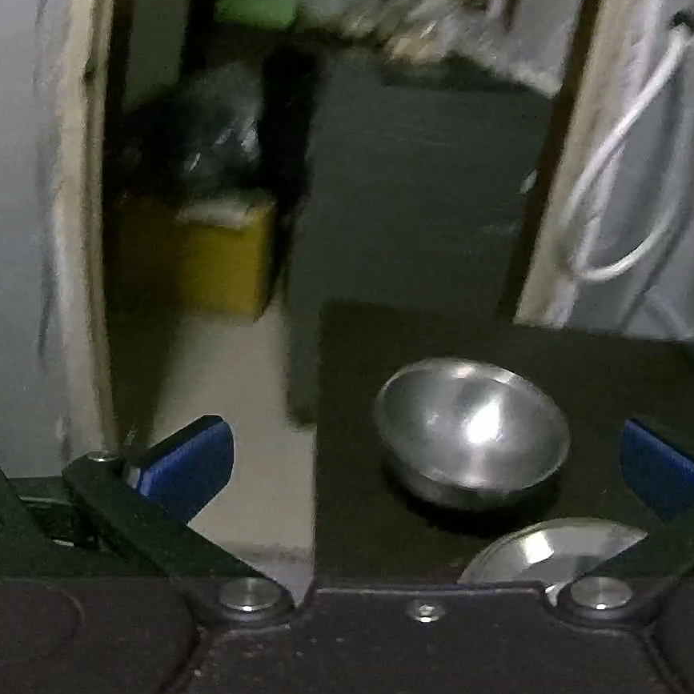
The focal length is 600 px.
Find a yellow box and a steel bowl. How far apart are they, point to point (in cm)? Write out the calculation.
Yellow box: pixel (208, 254), depth ~ 170.1 cm
Steel bowl: pixel (470, 435), depth ~ 42.0 cm
Difference across the image ~ 71.3 cm
Depth difference = 170.1 - 42.0 = 128.1 cm
Straight-line distance = sqrt(difference across the image**2 + depth difference**2) = sqrt(71.3**2 + 128.1**2) = 146.6 cm
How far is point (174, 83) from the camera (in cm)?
175.1
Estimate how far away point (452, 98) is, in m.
1.15
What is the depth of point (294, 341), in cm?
140.4
